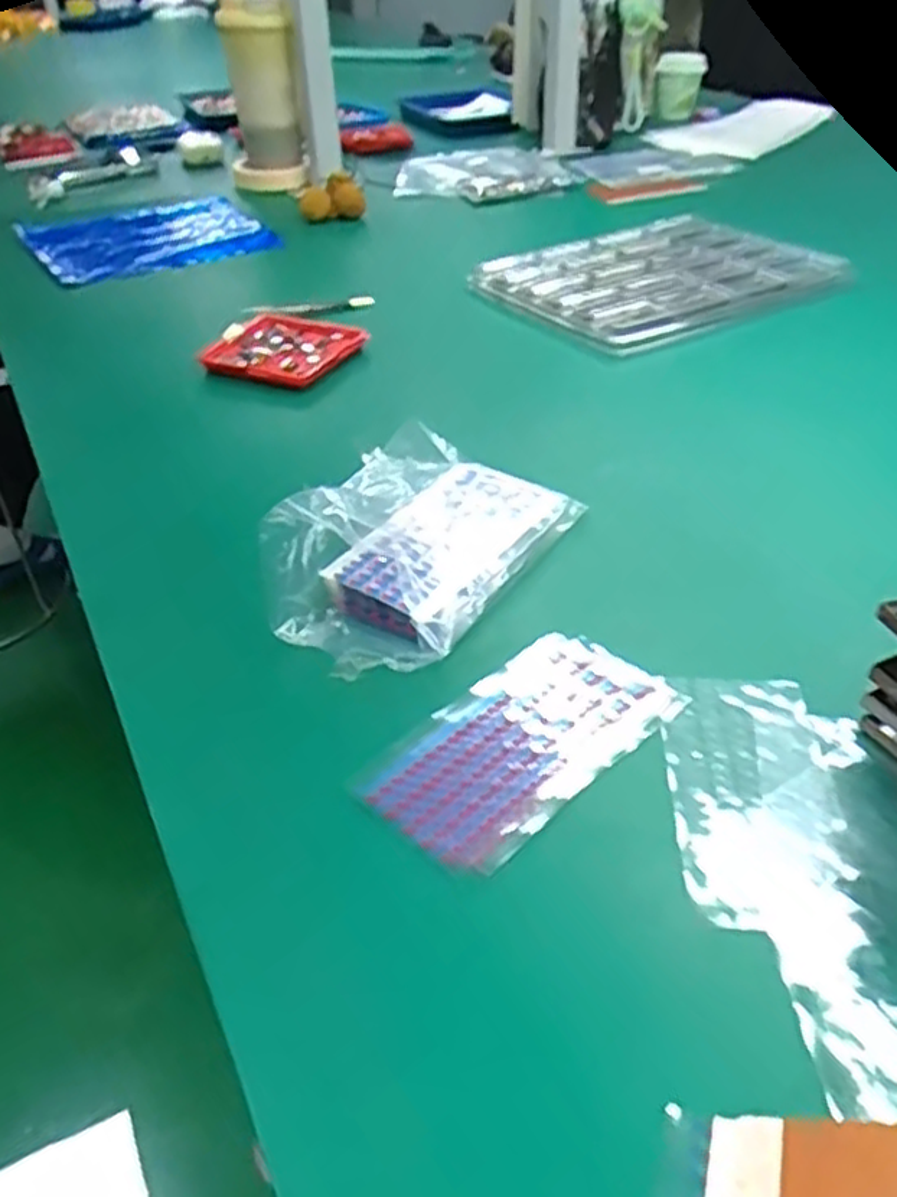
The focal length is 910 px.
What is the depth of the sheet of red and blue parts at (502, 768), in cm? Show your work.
Edge pixels: (409, 840), (620, 658)
Actual size ~ 11.8 cm
Size in pixels = sqrt((620 - 409)**2 + (840 - 658)**2) = 279 px
Depth = focal length * actual size / size in pixels = 910 * 11.8 / 279 = 38.5 cm
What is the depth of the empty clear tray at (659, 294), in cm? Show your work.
Edge pixels: (470, 284), (848, 264)
Actual size ~ 33.6 cm
Size in pixels = sqrt((848 - 470)**2 + (284 - 264)**2) = 379 px
Depth = focal length * actual size / size in pixels = 910 * 33.6 / 379 = 80.7 cm
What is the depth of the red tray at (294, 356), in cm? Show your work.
Edge pixels: (199, 362), (368, 334)
Actual size ~ 13.5 cm
Size in pixels = sqrt((368 - 199)**2 + (362 - 334)**2) = 171 px
Depth = focal length * actual size / size in pixels = 910 * 13.5 / 171 = 71.8 cm
